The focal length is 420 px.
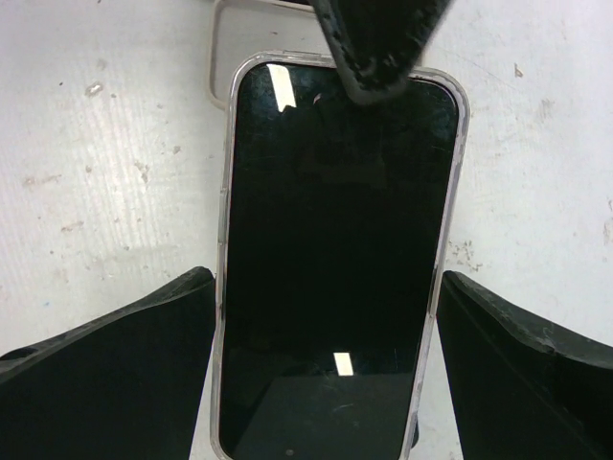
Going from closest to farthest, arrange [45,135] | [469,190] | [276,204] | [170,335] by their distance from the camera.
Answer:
1. [170,335]
2. [276,204]
3. [45,135]
4. [469,190]

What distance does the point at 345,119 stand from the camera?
126 millimetres

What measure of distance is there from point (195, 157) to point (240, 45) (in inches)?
3.27

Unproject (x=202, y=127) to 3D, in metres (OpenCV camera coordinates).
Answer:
(-0.070, -0.070, 0.289)

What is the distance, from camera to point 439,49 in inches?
12.12

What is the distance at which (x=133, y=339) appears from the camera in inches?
3.52

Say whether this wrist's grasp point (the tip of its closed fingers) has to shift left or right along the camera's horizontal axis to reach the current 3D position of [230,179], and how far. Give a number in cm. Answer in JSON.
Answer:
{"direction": "left", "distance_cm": 3.1}

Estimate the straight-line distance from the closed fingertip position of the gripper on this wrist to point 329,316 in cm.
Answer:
1.4

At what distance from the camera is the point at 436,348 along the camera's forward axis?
0.324 meters

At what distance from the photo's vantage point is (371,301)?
139 millimetres

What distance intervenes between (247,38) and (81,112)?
119 mm

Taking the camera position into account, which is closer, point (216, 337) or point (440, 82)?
point (440, 82)

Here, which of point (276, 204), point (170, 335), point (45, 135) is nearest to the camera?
point (170, 335)

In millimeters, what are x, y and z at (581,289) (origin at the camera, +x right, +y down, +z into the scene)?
(237, 51, 339)

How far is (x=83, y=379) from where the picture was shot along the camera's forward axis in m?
0.072

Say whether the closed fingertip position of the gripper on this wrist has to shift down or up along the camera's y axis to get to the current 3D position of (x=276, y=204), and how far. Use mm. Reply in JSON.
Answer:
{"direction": "up", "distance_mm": 26}

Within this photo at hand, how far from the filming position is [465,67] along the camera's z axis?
31.1cm

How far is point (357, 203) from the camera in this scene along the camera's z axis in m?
0.132

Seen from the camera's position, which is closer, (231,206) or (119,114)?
(231,206)

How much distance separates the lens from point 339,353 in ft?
0.473

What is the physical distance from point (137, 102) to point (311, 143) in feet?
0.657

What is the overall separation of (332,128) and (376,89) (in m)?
0.029

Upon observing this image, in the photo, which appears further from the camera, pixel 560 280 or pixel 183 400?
pixel 560 280

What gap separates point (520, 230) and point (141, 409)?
1.042 ft

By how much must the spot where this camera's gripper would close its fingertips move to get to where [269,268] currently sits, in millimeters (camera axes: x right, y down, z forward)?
(-19, -5, -11)

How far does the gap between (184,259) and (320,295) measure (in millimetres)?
177

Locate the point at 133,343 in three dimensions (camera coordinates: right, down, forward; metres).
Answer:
(-0.036, 0.024, 0.089)
